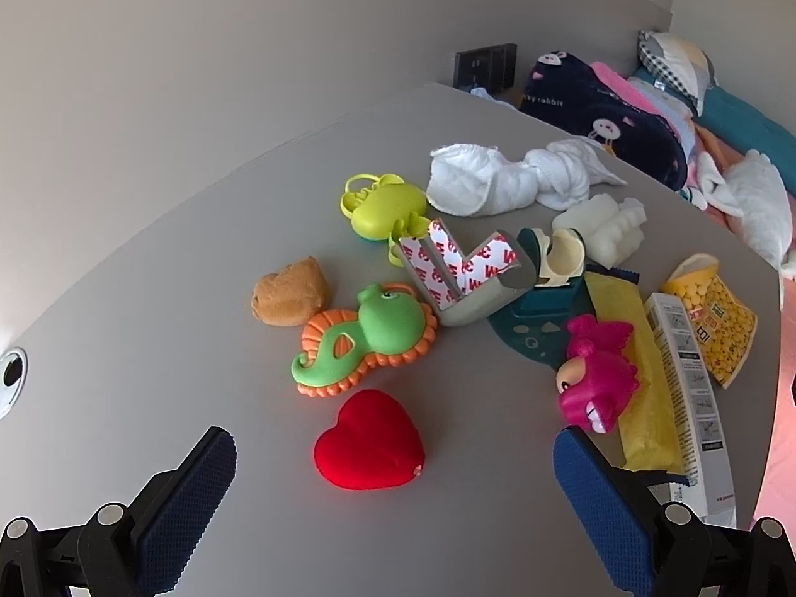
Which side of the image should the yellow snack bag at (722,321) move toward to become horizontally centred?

left

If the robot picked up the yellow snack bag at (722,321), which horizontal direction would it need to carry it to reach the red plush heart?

left

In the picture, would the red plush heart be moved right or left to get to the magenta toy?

right

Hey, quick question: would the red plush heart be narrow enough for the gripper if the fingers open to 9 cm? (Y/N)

Y

